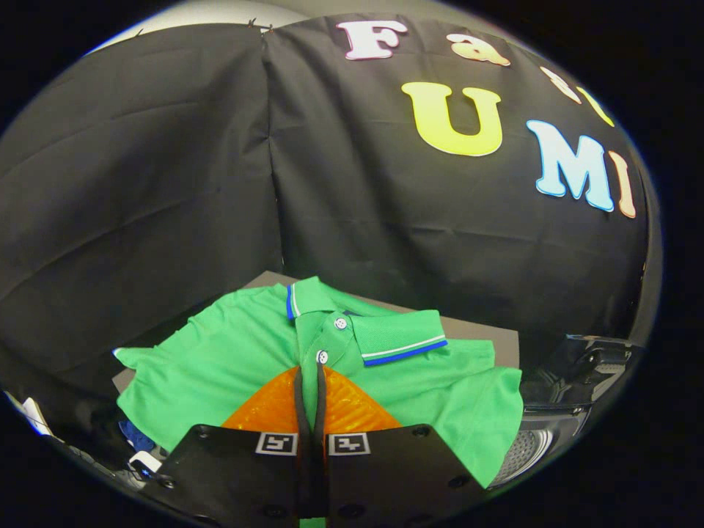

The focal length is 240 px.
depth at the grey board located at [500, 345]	22.4 centimeters
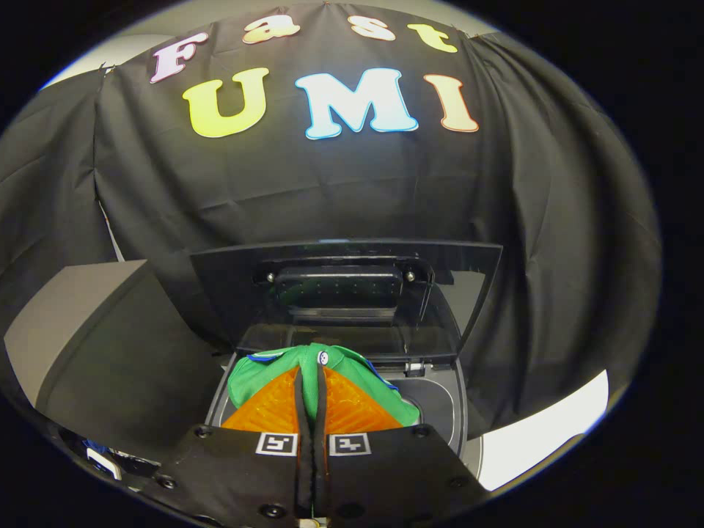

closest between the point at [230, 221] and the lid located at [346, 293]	The lid located at [346, 293]
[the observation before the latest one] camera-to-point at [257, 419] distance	7.2 centimeters
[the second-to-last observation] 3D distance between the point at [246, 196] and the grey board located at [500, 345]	77.6 centimeters
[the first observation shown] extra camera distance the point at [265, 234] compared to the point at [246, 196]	11.5 centimeters
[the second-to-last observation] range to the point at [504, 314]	77.8 centimeters
